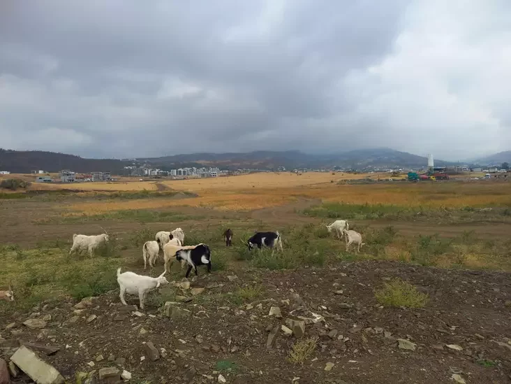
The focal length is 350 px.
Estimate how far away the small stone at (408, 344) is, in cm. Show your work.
Endpoints: (397, 342), (416, 347)
Real size ~ 33.1 cm
Size in the image = sqrt((416 - 397)**2 + (347 - 342)**2) = 20 px
Distance = focal length * real size / size in the image = 350 * 33.1 / 20 = 579.2 cm
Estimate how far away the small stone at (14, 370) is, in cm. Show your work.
Endpoints: (10, 360), (17, 378)
Real size ~ 26.9 cm
Size in the image = sqrt((17 - 10)**2 + (378 - 360)**2) = 19 px
Distance = focal length * real size / size in the image = 350 * 26.9 / 19 = 495.5 cm
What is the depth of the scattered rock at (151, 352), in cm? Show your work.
Endpoints: (146, 342), (157, 360)
Real size ~ 33.0 cm
Size in the image = sqrt((157 - 146)**2 + (360 - 342)**2) = 21 px
Distance = focal length * real size / size in the image = 350 * 33.0 / 21 = 550.0 cm
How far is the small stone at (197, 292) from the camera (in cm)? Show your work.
Endpoints: (190, 291), (204, 290)
Real size ~ 32.7 cm
Size in the image = sqrt((204 - 190)**2 + (291 - 290)**2) = 14 px
Distance = focal length * real size / size in the image = 350 * 32.7 / 14 = 817.5 cm
